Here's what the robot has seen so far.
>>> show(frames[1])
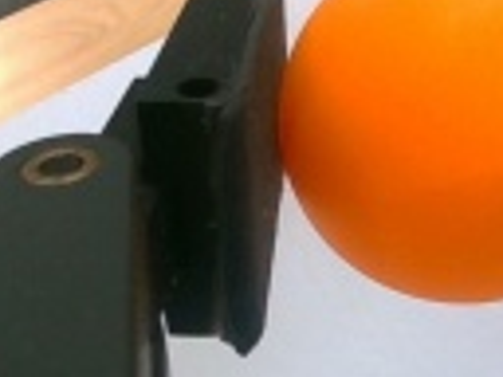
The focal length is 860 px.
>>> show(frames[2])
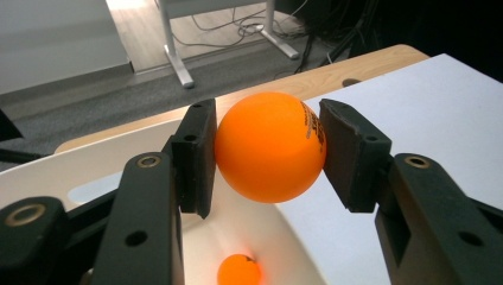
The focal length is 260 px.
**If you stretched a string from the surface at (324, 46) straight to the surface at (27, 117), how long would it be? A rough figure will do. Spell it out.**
One hundred ninety-eight centimetres

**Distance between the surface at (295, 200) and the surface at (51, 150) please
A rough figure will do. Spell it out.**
One hundred thirty-eight centimetres

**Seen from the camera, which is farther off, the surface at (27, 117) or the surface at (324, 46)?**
The surface at (324, 46)

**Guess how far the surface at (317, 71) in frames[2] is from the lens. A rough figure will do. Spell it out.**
Fifty-seven centimetres

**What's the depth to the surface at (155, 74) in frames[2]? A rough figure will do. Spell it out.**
One hundred sixty-nine centimetres

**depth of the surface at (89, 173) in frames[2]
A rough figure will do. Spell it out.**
Twenty centimetres

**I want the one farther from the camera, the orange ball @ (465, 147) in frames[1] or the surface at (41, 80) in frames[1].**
The surface at (41, 80) in frames[1]

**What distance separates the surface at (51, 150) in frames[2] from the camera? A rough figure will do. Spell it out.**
One hundred twenty-four centimetres

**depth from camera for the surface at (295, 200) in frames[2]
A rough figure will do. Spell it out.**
Thirty-two centimetres

